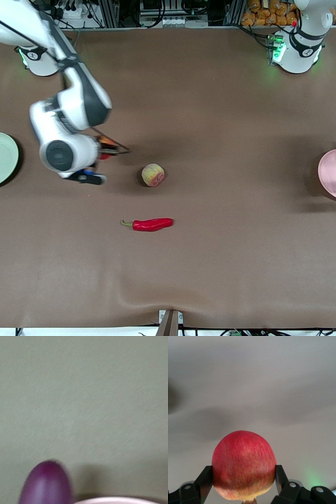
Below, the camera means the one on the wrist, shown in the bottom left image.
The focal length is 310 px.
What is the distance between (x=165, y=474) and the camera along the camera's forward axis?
0.757ft

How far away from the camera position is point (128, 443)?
241mm

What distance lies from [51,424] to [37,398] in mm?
25

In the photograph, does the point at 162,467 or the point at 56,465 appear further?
the point at 162,467

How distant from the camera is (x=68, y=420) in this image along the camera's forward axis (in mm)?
256

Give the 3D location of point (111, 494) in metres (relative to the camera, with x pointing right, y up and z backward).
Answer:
(0.022, -0.059, -0.241)

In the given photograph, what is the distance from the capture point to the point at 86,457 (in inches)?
9.83

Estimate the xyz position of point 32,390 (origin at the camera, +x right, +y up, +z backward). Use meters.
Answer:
(-0.042, 0.024, -0.267)

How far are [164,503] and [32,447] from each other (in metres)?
0.118

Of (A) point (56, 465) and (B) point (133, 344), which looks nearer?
(A) point (56, 465)

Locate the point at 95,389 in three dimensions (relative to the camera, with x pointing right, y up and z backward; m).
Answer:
(0.010, 0.023, -0.252)

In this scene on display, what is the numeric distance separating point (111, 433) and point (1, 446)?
9.6 cm

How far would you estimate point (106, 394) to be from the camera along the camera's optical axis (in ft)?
0.817

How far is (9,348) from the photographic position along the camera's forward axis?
0.904ft

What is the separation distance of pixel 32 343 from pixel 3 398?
52mm

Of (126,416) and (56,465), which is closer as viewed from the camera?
(56,465)

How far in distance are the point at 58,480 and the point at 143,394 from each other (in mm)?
97

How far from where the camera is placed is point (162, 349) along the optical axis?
0.239 meters

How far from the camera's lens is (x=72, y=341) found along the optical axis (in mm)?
261

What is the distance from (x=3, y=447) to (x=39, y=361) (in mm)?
78

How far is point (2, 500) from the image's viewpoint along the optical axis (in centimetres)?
26.8
